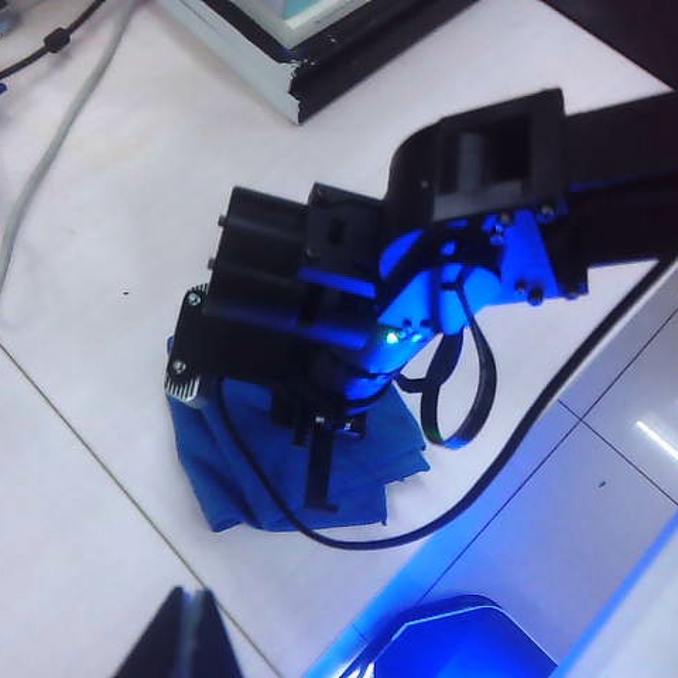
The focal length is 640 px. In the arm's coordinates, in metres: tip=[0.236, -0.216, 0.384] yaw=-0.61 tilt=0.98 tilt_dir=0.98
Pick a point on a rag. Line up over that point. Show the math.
Rag: pixel (256, 482)
Going straight down, the gripper lands at: (243, 654)
Gap right in the picture ≈ 0.006 m
Gap up in the picture ≈ 0.103 m
Picture right, in the arm's axes = (cos(yaw), sin(yaw)) = (cos(-0.61), sin(-0.61)) = (0.820, -0.573)
Picture up, in the arm's axes = (-sin(yaw), cos(yaw)) = (0.573, 0.820)
Move = gap right × picture right + gap up × picture up = 0.006 × (0.820, -0.573) + 0.103 × (0.573, 0.820) = (0.064, 0.081) m
Goal = tip + move = (0.236, -0.216) + (0.064, 0.081) = (0.300, -0.135) m
Length of the move = √(0.064² + 0.081²) = 0.103 m
Lined up before the move (within 0.02 m)? 0.103 ≥ 0.02, so no
